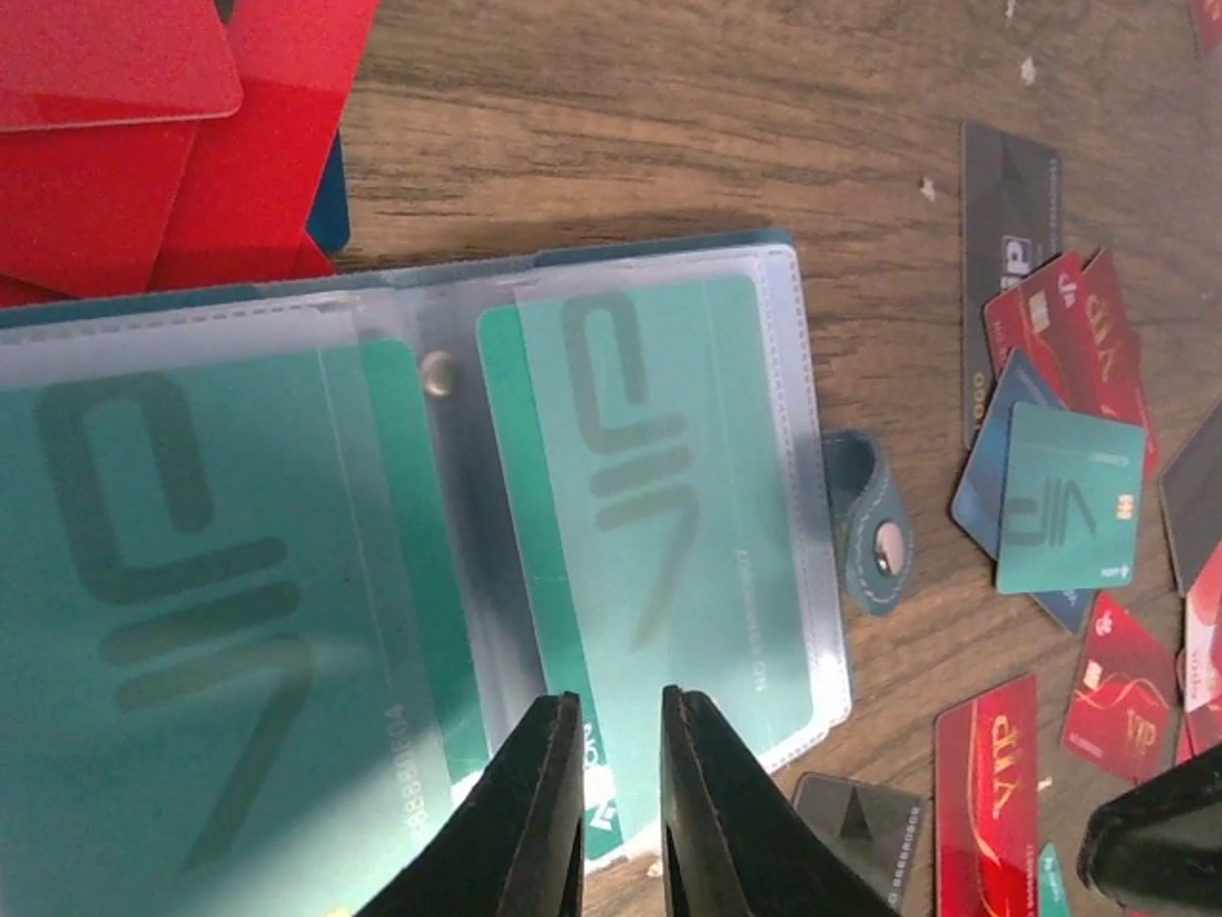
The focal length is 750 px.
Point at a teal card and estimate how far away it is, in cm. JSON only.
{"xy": [1072, 507], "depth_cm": 22.8}
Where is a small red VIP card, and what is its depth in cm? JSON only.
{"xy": [1117, 721], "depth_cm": 26.4}
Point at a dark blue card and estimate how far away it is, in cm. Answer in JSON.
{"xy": [982, 486], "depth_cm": 20.1}
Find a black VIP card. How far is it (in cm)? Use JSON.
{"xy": [1012, 172], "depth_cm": 20.6}
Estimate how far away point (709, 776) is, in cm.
7.0
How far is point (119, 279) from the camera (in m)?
0.085
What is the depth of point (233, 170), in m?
0.093
